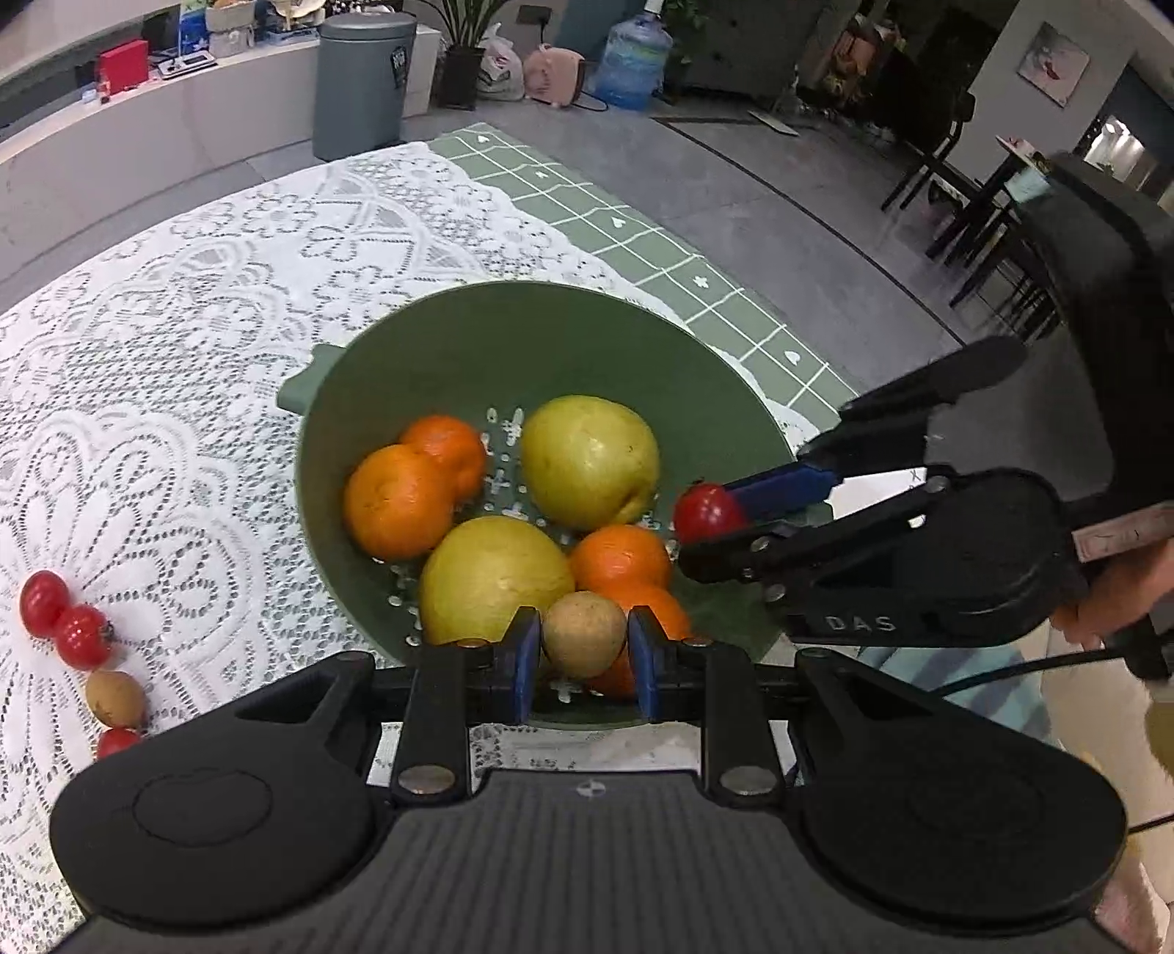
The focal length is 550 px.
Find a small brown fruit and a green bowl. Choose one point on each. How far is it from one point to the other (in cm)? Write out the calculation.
Small brown fruit: pixel (585, 627), depth ~ 14.3 cm
Green bowl: pixel (483, 356), depth ~ 25.8 cm
Offset across the image ~ 11.4 cm
Depth offset = 25.8 - 14.3 = 11.5 cm
Distance = sqrt(offset across the image**2 + depth offset**2) = sqrt(11.4**2 + 11.5**2) = 16.2 cm
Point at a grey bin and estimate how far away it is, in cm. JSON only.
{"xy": [365, 51], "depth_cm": 90.0}
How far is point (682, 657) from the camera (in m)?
0.110
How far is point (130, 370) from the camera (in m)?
0.244
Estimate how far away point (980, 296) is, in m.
2.123
